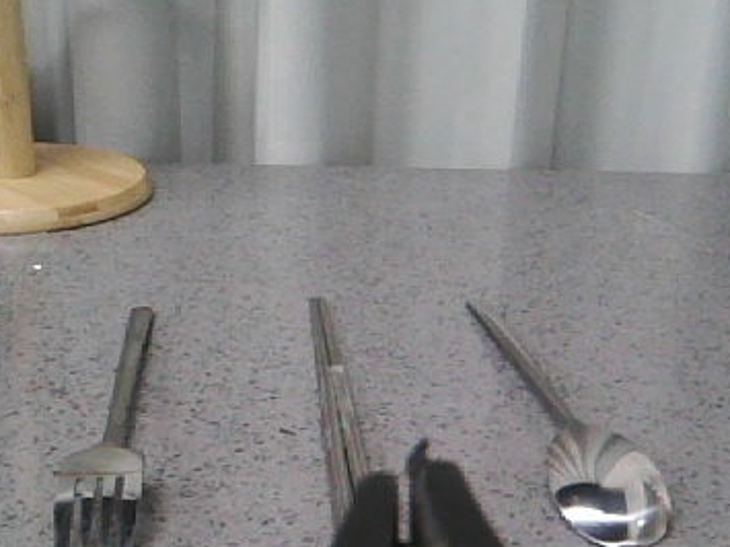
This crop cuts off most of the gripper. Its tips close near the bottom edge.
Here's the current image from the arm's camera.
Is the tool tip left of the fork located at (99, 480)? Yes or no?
no
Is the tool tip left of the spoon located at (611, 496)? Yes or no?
yes
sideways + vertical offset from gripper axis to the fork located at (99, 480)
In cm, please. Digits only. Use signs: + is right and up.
-8.9, -9.1
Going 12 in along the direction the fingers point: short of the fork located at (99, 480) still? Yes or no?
no
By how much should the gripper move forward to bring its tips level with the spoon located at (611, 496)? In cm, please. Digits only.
16.3
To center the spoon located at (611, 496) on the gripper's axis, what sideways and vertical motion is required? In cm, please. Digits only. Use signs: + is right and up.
6.1, -10.0
